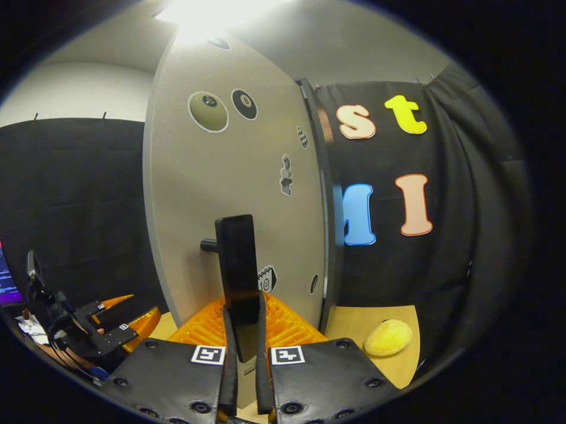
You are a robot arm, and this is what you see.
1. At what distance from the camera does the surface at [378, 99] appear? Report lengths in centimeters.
79.3
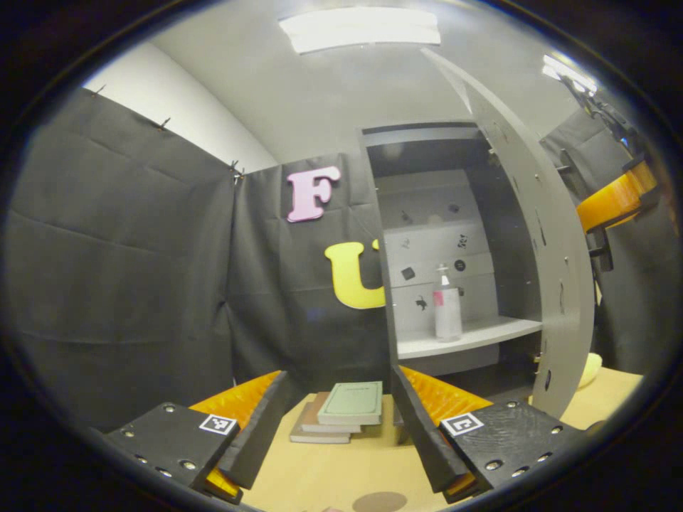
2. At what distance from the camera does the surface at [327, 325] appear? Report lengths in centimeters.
93.0
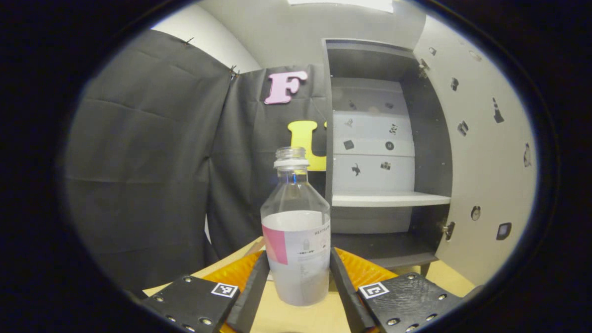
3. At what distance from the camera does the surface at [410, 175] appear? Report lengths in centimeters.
54.4
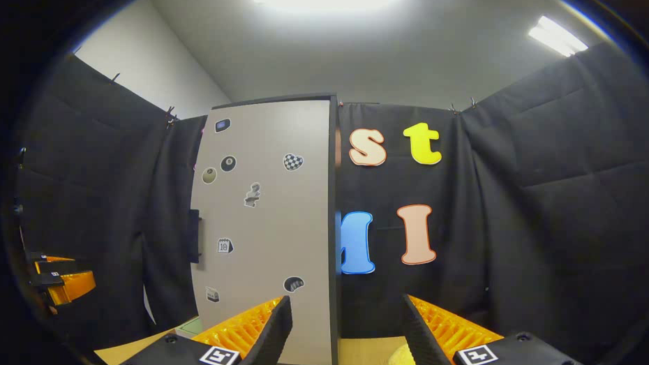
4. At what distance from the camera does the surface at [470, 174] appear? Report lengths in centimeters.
98.3
